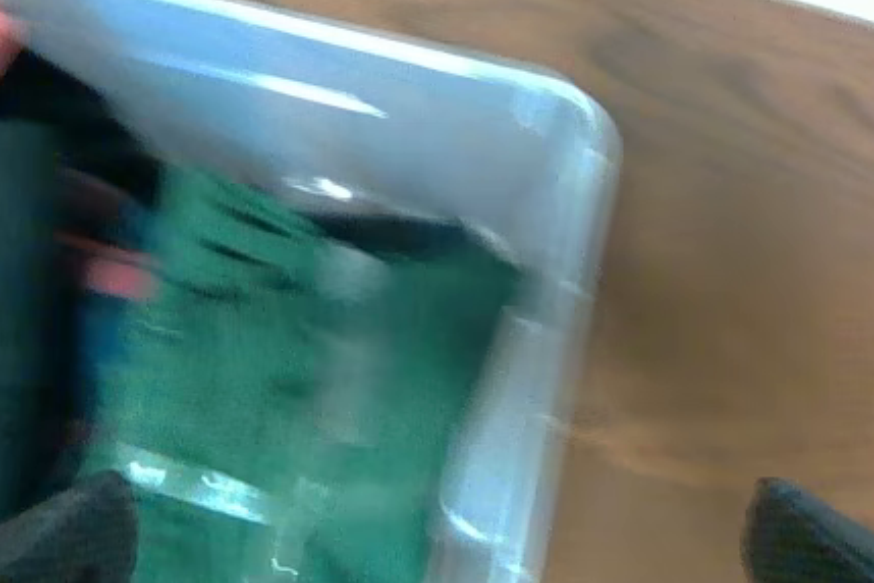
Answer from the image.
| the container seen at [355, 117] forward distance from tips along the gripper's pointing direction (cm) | 25.6 |
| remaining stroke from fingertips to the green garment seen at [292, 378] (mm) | 104 |
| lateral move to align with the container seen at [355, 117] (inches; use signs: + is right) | -1.7 |
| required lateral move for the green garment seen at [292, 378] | left |
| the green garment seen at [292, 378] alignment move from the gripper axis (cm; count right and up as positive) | (-4.6, -4.1) |
